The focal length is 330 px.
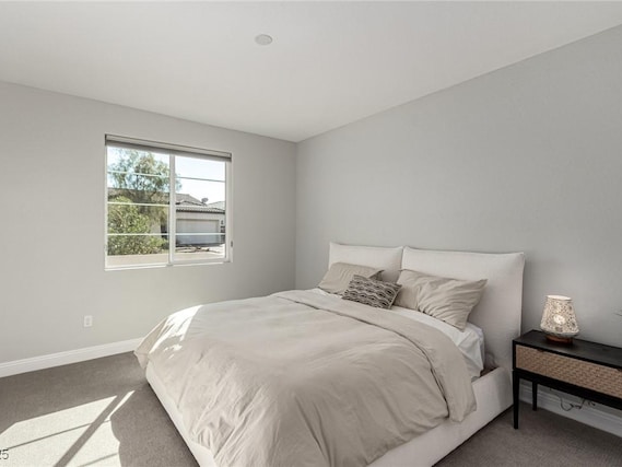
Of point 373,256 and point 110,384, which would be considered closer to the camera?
point 110,384

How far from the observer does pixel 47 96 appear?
3.00 metres

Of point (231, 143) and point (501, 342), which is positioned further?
point (231, 143)

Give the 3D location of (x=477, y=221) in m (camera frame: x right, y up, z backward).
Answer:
(1.44, 0.10, -2.94)

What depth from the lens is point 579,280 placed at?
2390 mm

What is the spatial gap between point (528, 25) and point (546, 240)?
58.2 inches

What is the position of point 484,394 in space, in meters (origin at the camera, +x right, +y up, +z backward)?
(1.16, -1.08, -2.26)

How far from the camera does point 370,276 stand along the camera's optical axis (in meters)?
3.26

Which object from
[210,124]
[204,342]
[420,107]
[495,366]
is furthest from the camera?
[210,124]

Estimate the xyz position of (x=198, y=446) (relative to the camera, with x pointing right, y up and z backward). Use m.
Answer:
(-0.59, -1.12, -1.70)

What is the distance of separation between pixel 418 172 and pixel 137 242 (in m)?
3.13

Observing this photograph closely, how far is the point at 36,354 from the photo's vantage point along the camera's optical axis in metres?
2.96

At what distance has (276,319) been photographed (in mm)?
2459

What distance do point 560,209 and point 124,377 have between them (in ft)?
12.3

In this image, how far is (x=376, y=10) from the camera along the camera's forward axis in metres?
2.00

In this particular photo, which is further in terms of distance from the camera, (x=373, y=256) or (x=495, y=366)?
(x=373, y=256)

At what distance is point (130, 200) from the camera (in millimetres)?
3569

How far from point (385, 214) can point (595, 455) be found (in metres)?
2.43

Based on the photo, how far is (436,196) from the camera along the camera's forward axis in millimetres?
3241

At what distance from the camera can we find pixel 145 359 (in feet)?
8.42

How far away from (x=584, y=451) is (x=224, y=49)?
11.5ft

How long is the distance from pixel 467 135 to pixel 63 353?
4.30m

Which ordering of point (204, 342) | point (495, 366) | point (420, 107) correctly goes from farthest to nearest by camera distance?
point (420, 107)
point (495, 366)
point (204, 342)
